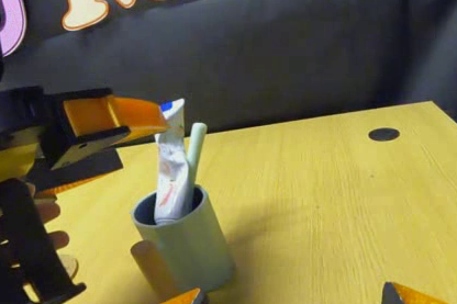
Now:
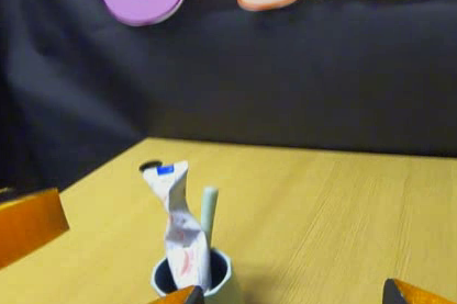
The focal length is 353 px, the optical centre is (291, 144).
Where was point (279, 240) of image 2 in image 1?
hidden
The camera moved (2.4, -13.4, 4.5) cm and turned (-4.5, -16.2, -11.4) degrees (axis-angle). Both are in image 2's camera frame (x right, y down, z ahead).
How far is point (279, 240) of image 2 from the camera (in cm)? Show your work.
In image 1: hidden, so can't triangulate
Depth ≈ 50.2 cm
